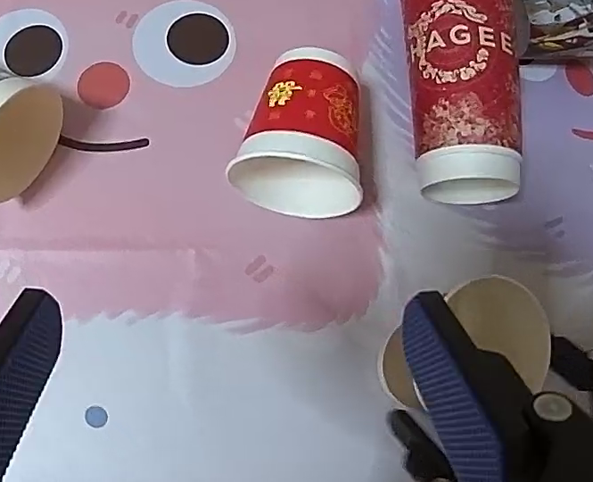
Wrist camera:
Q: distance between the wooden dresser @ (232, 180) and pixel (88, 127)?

Not visible

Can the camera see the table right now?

Yes

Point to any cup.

(504, 325)

